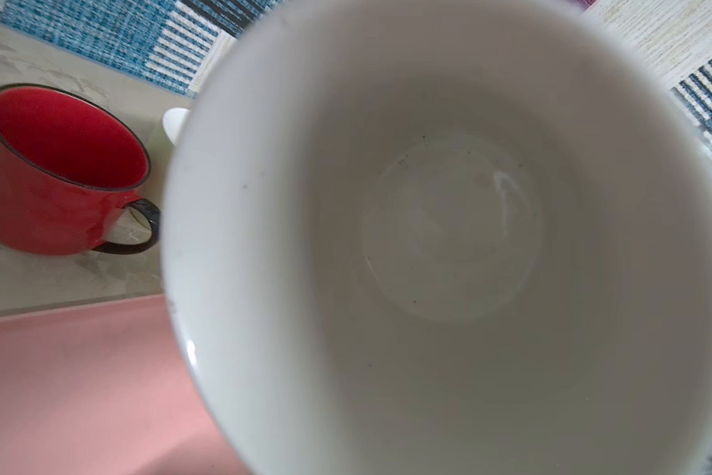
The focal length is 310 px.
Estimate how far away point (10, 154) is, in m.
0.189
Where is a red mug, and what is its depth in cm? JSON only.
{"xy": [59, 162], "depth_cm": 26.1}
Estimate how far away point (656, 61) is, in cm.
54.3
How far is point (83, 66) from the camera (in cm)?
37.4
